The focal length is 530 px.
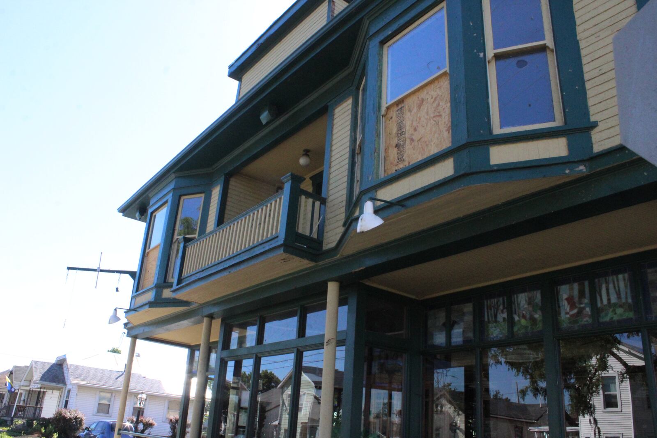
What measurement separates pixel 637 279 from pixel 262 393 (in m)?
6.06

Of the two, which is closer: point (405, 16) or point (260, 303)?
point (405, 16)

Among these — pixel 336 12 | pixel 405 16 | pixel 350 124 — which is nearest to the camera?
pixel 405 16

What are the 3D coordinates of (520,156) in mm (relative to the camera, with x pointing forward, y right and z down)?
(4836, 1757, -574)

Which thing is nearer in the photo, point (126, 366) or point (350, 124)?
point (350, 124)

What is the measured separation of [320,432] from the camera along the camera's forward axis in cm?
681

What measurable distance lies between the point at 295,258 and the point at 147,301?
5.50 meters

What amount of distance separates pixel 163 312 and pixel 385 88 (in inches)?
311

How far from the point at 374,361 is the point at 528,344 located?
2072 millimetres

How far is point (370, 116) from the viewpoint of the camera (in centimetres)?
672

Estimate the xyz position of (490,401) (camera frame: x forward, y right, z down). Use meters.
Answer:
(6.83, 2.09, 2.35)

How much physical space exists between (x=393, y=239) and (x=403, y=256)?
0.82 ft

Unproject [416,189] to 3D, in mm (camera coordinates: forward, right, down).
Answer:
(5574, 927, -316)

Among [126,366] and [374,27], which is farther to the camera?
[126,366]

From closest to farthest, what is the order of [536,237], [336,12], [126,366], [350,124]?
1. [536,237]
2. [350,124]
3. [336,12]
4. [126,366]

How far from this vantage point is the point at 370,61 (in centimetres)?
706

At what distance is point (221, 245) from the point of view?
30.2 ft

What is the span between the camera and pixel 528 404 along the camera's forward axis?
6387 mm

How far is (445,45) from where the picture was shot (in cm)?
595

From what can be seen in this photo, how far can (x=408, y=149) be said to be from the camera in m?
5.96

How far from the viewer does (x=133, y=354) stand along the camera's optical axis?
46.1 ft

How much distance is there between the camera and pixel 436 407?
7430 millimetres

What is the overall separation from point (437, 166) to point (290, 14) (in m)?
7.78
